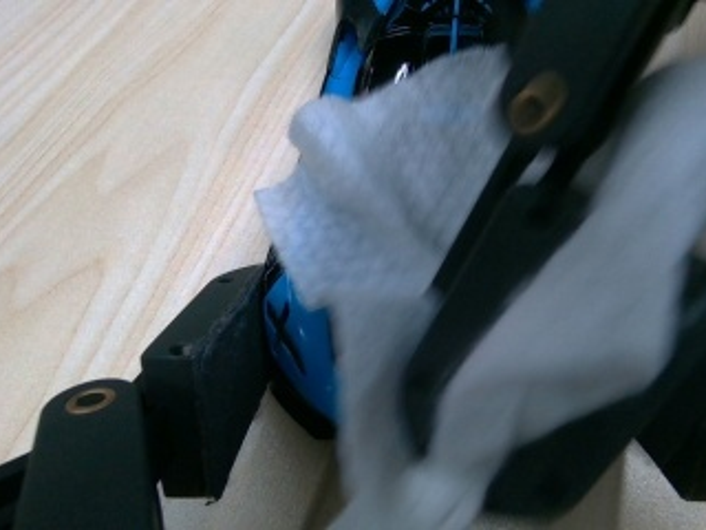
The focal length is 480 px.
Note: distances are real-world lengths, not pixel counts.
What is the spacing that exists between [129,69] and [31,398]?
0.107 m

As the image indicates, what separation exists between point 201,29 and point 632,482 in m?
0.182

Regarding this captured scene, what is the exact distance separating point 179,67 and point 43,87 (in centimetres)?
4.6

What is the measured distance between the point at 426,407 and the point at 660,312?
0.029 m

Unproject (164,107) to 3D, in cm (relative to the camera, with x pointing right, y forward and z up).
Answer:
(-5.8, 15.3, 4.9)

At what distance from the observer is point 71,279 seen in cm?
12.8

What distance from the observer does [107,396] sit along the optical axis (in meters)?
0.061

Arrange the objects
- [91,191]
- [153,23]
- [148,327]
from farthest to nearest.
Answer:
1. [153,23]
2. [91,191]
3. [148,327]

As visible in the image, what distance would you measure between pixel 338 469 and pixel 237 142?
0.311 ft

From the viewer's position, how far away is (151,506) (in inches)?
1.79

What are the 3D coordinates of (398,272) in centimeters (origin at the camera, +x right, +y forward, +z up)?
(0.7, 6.9, -0.1)

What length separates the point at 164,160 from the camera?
5.63 inches

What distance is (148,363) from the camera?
63mm

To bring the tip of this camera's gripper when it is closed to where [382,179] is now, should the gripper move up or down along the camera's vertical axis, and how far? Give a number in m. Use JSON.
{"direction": "up", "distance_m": 0.020}

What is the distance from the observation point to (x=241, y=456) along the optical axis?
0.102 meters

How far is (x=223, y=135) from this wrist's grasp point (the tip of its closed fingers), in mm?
79

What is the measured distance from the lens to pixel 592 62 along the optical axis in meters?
0.044

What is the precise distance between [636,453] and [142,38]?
19.1 centimetres

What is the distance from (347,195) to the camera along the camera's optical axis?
0.075 meters

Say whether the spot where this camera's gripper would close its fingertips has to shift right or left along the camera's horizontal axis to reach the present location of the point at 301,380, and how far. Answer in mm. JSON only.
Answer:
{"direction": "left", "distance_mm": 26}

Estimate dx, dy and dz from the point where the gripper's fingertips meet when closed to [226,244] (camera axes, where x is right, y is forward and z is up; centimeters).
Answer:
(-5.0, 1.5, 1.3)

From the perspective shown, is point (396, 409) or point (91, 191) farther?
point (91, 191)

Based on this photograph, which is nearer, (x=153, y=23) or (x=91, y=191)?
(x=91, y=191)

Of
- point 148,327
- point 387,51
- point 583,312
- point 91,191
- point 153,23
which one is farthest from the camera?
point 153,23

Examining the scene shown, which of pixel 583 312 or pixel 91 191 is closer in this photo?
pixel 583 312

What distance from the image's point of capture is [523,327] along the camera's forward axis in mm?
49

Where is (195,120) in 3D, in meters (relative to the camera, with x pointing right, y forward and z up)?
(-0.048, 0.149, 0.044)
